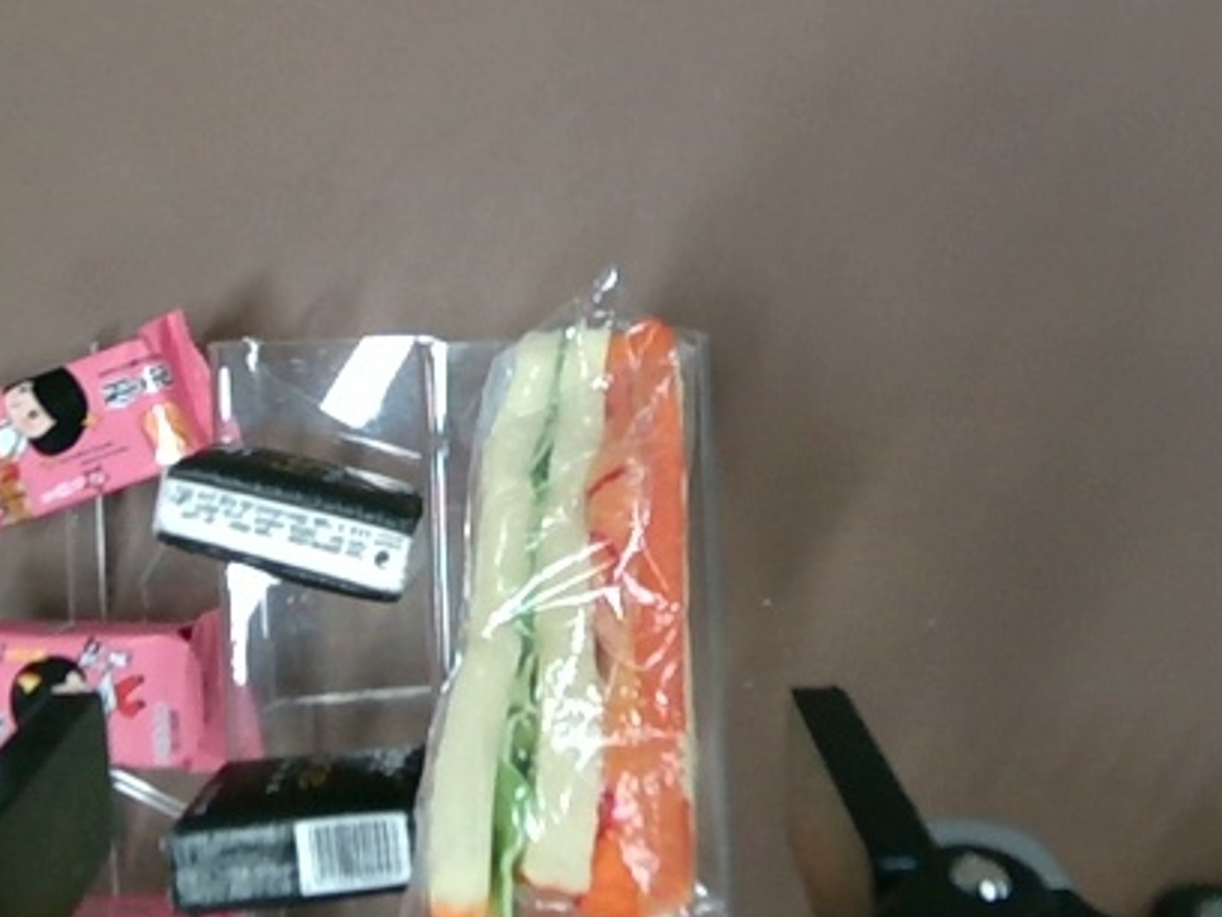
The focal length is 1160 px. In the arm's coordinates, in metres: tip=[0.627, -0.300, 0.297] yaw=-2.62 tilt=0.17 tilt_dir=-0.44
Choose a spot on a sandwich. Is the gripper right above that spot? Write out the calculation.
Sandwich: at (579, 618)
Spot straight below the gripper: (537, 547)
Offset right in the picture ≈ 0.010 m
Offset up in the picture ≈ -0.014 m
Picture right, in the arm's axes = (cos(yaw), sin(yaw)) = (cos(-2.62), sin(-2.62)) = (-0.867, -0.498)
Picture up, in the arm's axes = (-sin(yaw), cos(yaw)) = (0.498, -0.867)
Move = offset right · picture right + offset up · picture up = 0.010 · (-0.867, -0.498) + (-0.014) · (0.498, -0.867) = (-0.016, 0.007) m
Target = tip + move = (0.627, -0.300) + (-0.016, 0.007) = (0.611, -0.293) m
Length of the move = √((-0.016)² + 0.007²) = 0.017 m
Lined up (within 0.02 m)? 0.017 < 0.02, so yes
